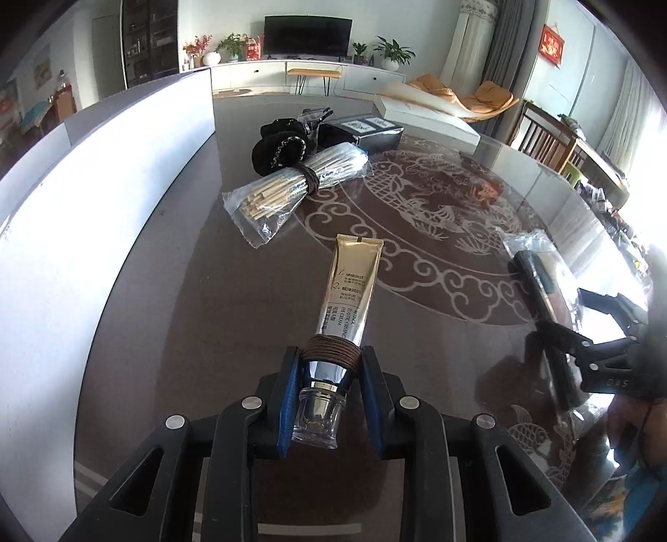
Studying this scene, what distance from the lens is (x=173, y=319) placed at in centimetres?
14.1

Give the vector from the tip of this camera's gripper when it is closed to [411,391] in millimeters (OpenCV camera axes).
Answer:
(49, 24, 3)

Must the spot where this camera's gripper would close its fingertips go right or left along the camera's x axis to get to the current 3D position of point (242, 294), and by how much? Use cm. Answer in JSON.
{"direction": "left", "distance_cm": 5.3}

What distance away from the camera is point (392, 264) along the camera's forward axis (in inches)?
7.30

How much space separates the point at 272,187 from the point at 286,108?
1.035ft

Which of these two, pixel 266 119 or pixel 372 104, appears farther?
pixel 372 104

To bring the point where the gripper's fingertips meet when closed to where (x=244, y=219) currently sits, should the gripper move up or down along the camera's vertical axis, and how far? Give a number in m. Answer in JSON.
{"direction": "up", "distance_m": 0.085}

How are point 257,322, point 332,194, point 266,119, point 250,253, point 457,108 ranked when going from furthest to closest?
point 457,108, point 266,119, point 332,194, point 250,253, point 257,322

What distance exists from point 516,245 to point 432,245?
0.118 metres

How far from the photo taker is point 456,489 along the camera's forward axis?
9.2 centimetres

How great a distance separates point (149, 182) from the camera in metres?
0.177

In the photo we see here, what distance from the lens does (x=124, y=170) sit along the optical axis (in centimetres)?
13.6

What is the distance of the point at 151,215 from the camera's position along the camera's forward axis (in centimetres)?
19.2

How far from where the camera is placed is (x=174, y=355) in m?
0.129

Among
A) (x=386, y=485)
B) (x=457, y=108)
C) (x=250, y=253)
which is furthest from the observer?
(x=457, y=108)

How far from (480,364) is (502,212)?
0.223 m

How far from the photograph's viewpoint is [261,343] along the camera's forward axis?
14.1cm

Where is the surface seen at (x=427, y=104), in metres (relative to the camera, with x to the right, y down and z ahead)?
(0.213, -0.388, 0.409)

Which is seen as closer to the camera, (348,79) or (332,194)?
(332,194)

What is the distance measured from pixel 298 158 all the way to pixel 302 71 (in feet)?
8.035

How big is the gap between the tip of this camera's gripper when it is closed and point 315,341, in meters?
0.021

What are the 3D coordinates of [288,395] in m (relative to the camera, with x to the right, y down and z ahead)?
(-0.013, 0.036, 0.081)

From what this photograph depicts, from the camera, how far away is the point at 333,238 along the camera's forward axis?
0.193 m

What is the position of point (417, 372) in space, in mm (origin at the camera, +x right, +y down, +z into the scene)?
(54, 50, 141)

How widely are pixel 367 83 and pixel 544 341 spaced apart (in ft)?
9.177

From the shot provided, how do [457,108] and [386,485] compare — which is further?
[457,108]

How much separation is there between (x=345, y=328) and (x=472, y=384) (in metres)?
0.098
